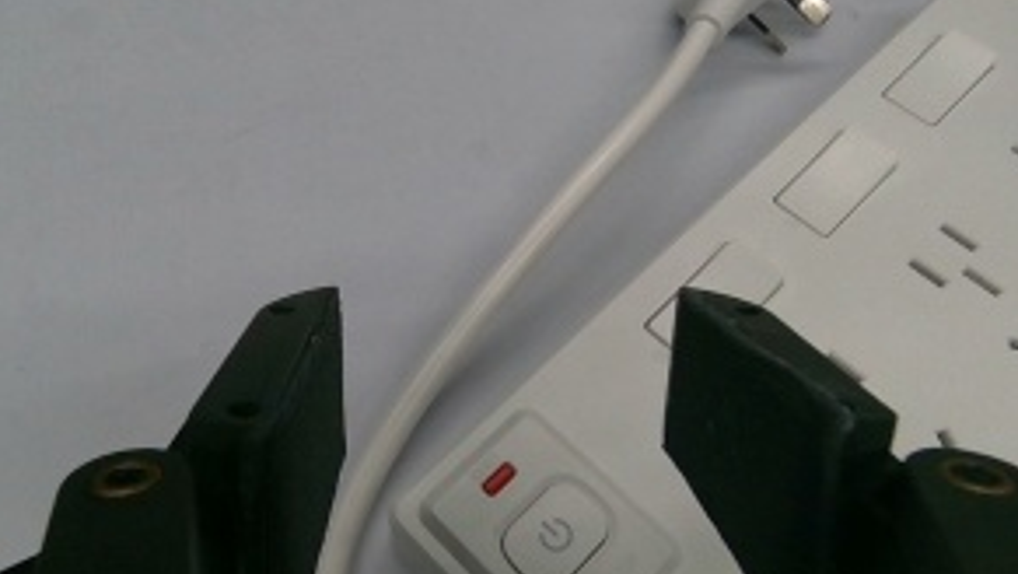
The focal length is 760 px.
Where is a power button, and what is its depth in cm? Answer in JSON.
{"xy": [557, 537], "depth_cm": 12.9}
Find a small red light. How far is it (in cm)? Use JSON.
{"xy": [498, 481], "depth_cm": 13.4}
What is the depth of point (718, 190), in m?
0.20
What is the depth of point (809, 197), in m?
0.16
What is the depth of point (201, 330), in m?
0.18
